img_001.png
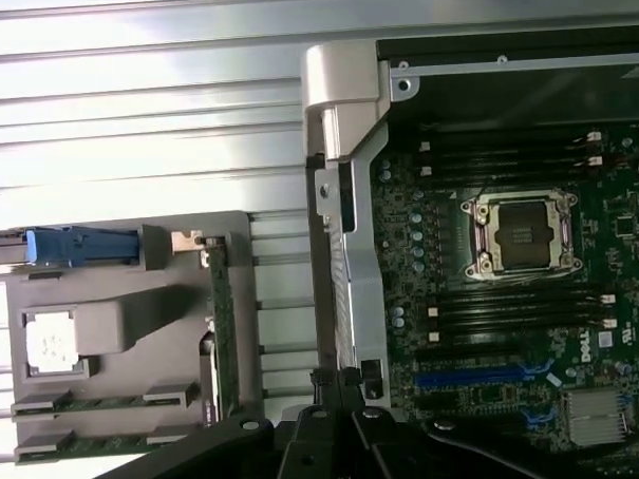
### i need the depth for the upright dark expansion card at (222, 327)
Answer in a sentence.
Relative to the camera, the upright dark expansion card at (222, 327) sits at a depth of 0.301 m.

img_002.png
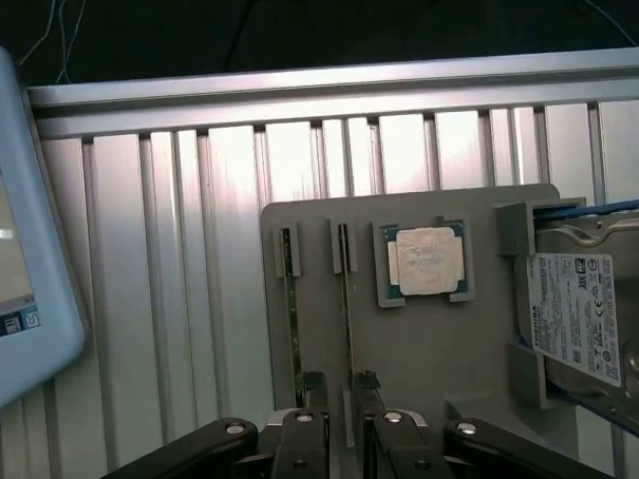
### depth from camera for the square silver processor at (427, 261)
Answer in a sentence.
From the viewpoint of this photo, the square silver processor at (427, 261) is 0.271 m away.

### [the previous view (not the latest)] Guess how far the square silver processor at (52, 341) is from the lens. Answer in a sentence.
The square silver processor at (52, 341) is at a depth of 0.342 m.

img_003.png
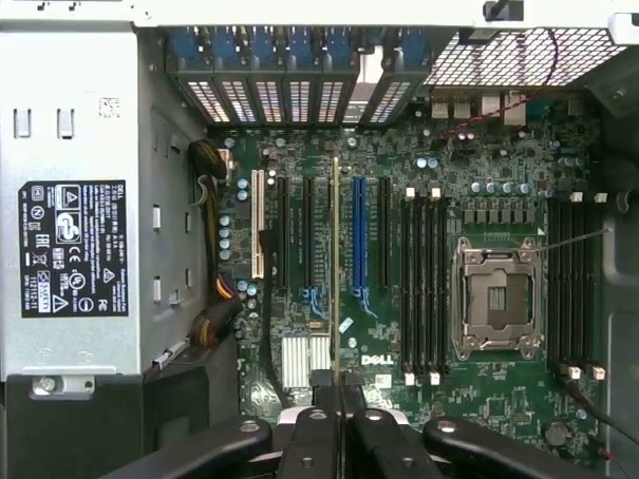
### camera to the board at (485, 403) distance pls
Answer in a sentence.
The z-distance from the camera to the board at (485, 403) is 0.348 m.

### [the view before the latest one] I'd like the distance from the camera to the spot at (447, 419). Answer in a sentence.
From the lens, the spot at (447, 419) is about 0.282 m away.

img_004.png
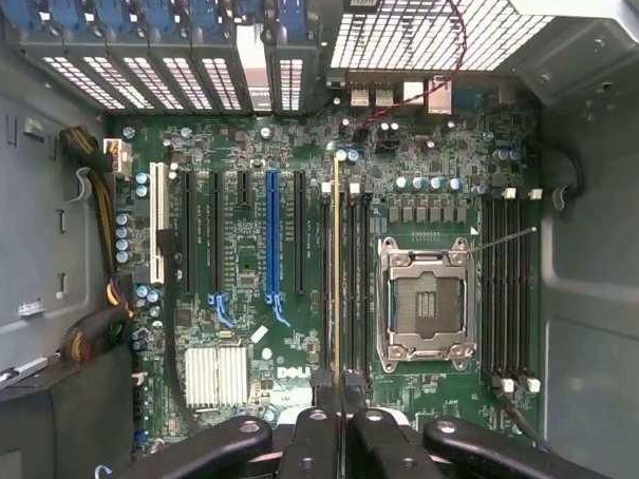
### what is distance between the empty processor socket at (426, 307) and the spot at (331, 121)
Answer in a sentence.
Measured point to point, the empty processor socket at (426, 307) and the spot at (331, 121) are 0.159 m apart.

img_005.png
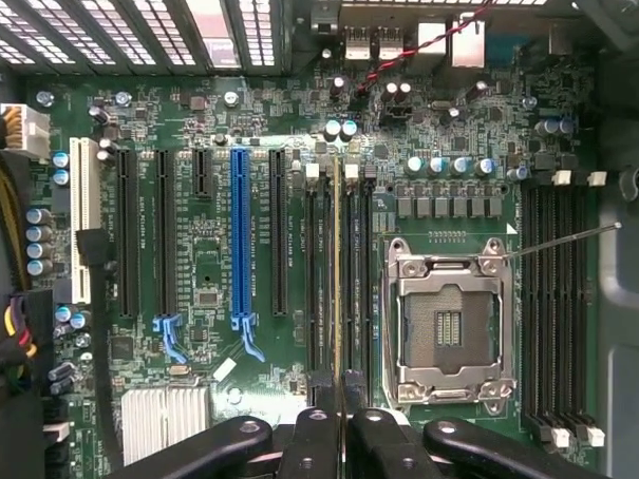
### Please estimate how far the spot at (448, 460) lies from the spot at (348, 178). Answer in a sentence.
The spot at (448, 460) and the spot at (348, 178) sit about 0.149 m from each other.

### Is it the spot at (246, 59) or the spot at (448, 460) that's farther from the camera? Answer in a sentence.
Between the spot at (448, 460) and the spot at (246, 59), the one that lies farther from the camera is the spot at (246, 59).

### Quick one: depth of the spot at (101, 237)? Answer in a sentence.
The distance from the camera to the spot at (101, 237) is 0.210 m.

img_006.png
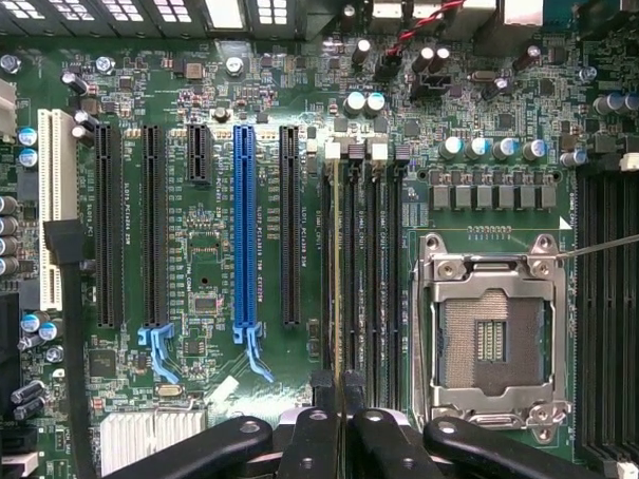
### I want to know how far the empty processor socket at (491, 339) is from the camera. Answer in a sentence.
The empty processor socket at (491, 339) is at a depth of 0.199 m.

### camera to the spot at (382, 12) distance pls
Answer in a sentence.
The estimated depth of the spot at (382, 12) from the camera is 0.183 m.

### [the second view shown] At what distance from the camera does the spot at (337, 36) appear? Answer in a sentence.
From the lens, the spot at (337, 36) is about 1.128 m away.

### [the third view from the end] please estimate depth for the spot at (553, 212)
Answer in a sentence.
The distance from the camera to the spot at (553, 212) is 0.317 m.

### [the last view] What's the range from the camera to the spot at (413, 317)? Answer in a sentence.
The photo places the spot at (413, 317) at a depth of 0.196 m.

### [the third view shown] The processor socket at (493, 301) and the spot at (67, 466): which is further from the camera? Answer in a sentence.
Seen from the camera, of the processor socket at (493, 301) and the spot at (67, 466) the further one is the processor socket at (493, 301).

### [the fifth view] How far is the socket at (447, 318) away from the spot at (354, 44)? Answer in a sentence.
The estimated distance from the spot at (354, 44) to the socket at (447, 318) is 0.158 m.

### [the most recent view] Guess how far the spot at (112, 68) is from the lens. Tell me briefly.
The camera depth at the spot at (112, 68) is 0.190 m.

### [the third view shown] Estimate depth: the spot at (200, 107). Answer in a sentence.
The estimated depth of the spot at (200, 107) from the camera is 0.291 m.

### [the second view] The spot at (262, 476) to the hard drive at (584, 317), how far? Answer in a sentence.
The distance separating the spot at (262, 476) and the hard drive at (584, 317) is roughly 0.190 m.

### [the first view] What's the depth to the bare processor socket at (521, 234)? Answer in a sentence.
The camera is separated from the bare processor socket at (521, 234) by 0.357 m.

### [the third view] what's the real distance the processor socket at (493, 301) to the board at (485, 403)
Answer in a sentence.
The distance separating the processor socket at (493, 301) and the board at (485, 403) is roughly 0.087 m.

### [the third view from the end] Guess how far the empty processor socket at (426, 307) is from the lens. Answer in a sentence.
Looking through the camera, the empty processor socket at (426, 307) is about 0.317 m away.

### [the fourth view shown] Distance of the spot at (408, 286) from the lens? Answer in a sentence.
The camera sees the spot at (408, 286) at a depth of 0.316 m.

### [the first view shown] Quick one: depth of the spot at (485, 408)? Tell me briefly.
The camera depth at the spot at (485, 408) is 0.355 m.

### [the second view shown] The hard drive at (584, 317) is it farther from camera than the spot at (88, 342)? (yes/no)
no

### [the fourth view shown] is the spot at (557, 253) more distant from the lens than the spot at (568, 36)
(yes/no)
yes

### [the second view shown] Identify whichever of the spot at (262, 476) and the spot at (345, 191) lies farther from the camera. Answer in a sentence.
Of the spot at (262, 476) and the spot at (345, 191), the more remote from the camera is the spot at (345, 191).

